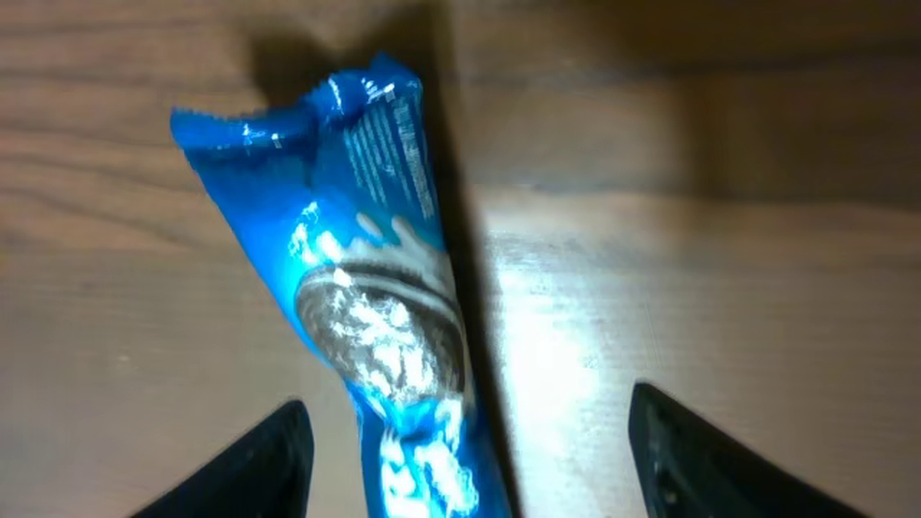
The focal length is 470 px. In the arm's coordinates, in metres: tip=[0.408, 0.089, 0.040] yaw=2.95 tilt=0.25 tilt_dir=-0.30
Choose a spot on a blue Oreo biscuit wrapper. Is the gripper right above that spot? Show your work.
Blue Oreo biscuit wrapper: pixel (314, 171)
Spot straight below the gripper: (498, 308)
Offset right in the image: about -0.036 m
Offset up in the image: about 0.046 m
Image right, in the arm's axes = (cos(yaw), sin(yaw)) = (cos(2.95), sin(2.95)) = (-0.982, 0.190)
Image up, in the arm's axes = (-sin(yaw), cos(yaw)) = (-0.190, -0.982)
Move = offset right * image right + offset up * image up = -0.036 * (-0.982, 0.190) + 0.046 * (-0.190, -0.982) = (0.027, -0.052) m
Goal = tip + move = (0.408, 0.089) + (0.027, -0.052) = (0.435, 0.037) m
Length of the move = sqrt(0.027^2 + (-0.052)^2) = 0.059 m
Lined up (within 0.02 m)? 0.059 >= 0.02, so no
